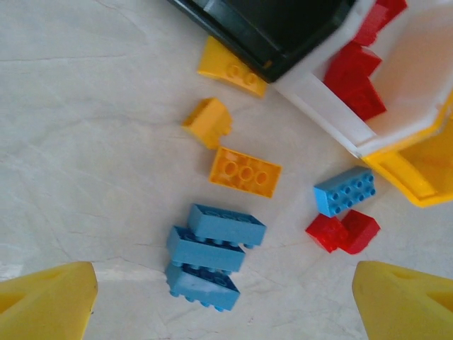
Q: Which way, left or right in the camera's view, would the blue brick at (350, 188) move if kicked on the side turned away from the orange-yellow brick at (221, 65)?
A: left
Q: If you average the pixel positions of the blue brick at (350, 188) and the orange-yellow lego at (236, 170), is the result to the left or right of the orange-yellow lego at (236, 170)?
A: right
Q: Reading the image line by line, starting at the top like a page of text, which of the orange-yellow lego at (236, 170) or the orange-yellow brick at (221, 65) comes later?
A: the orange-yellow lego
